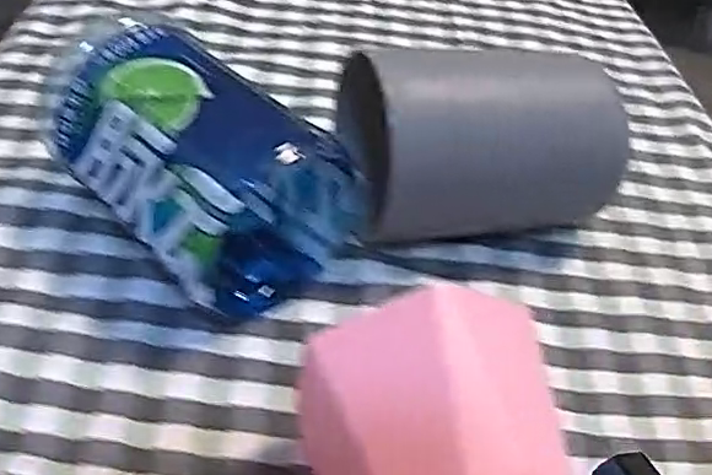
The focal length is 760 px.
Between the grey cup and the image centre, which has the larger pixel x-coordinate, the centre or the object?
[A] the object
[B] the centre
A
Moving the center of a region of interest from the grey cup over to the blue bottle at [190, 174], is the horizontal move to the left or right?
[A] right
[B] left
B
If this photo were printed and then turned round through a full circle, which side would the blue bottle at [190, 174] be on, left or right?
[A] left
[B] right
A
